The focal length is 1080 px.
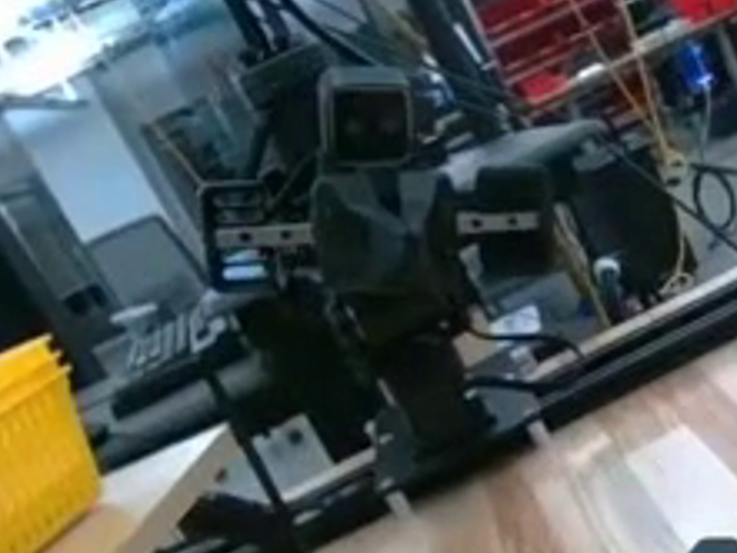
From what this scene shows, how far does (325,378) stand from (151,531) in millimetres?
710

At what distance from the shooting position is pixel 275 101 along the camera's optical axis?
2.183 ft

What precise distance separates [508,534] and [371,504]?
177 mm

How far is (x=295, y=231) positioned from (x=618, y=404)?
0.259 meters

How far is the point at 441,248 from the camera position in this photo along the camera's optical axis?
608 millimetres

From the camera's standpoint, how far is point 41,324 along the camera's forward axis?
1950mm

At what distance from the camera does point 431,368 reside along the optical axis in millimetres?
757

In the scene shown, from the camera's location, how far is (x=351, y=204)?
58.0 cm

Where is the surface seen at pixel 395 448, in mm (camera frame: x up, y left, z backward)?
(-126, -21, -804)

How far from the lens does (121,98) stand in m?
4.892

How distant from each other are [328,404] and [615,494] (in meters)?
0.593

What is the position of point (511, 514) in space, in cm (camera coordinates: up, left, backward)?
(-14.1, -8.4, -63.6)

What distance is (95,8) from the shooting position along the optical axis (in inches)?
191.14

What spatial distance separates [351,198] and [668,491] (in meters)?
0.226

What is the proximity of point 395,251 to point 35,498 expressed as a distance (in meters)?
0.206

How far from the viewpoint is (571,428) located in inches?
28.85

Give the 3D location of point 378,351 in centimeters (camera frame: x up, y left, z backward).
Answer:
(-5.1, -0.9, -75.5)

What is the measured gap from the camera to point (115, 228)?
4.841 m
